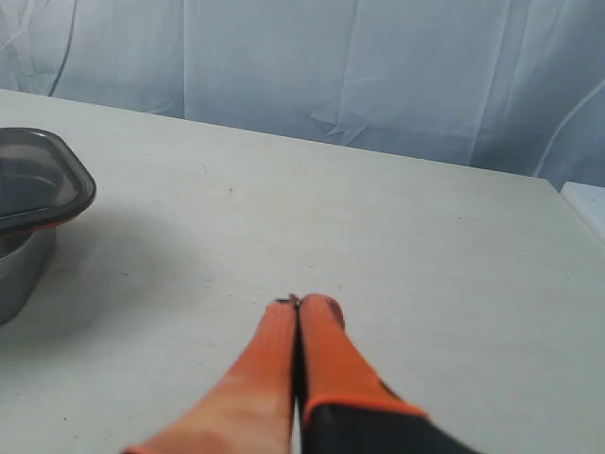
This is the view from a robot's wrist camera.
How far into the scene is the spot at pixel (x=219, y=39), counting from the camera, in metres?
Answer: I'd say 0.697 m.
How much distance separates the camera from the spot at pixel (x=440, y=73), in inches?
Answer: The spot at pixel (x=440, y=73) sits about 27.0 in away.
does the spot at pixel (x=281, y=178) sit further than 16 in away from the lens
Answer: yes
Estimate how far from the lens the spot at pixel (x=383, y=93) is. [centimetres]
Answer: Roughly 71.1 cm from the viewpoint.
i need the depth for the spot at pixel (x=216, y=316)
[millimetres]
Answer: Somewhere near 362 mm.
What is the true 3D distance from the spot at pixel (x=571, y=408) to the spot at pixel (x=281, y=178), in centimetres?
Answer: It's about 36.3 cm.
